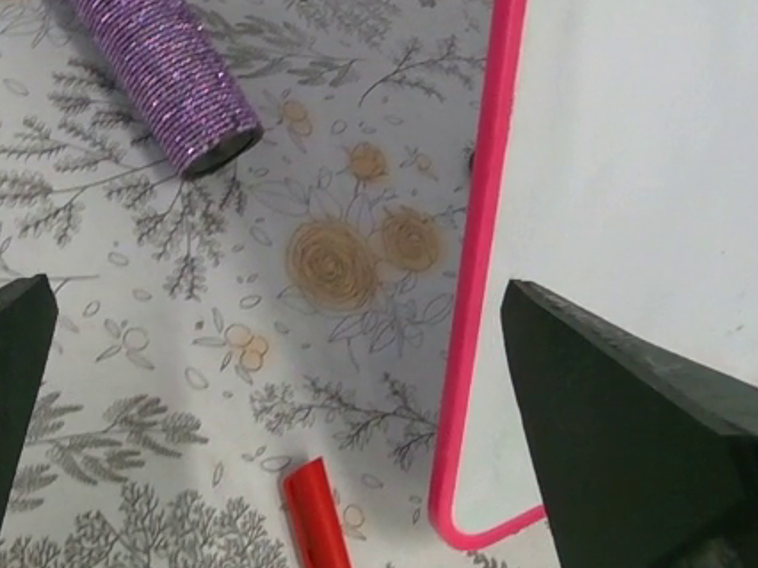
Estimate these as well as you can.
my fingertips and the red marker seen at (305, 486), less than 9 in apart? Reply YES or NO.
YES.
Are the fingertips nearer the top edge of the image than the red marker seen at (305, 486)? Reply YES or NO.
YES.
